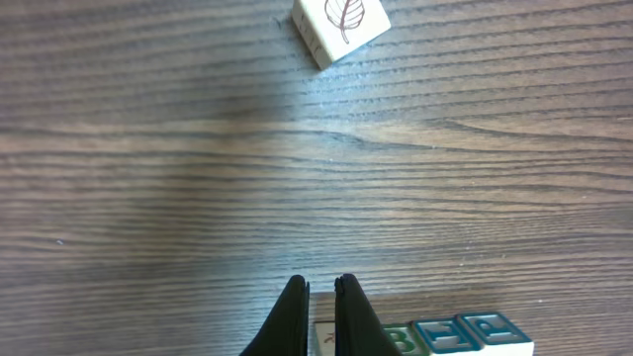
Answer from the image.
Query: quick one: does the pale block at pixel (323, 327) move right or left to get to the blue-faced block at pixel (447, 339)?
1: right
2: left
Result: 1
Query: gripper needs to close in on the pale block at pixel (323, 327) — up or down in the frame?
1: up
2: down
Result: 2
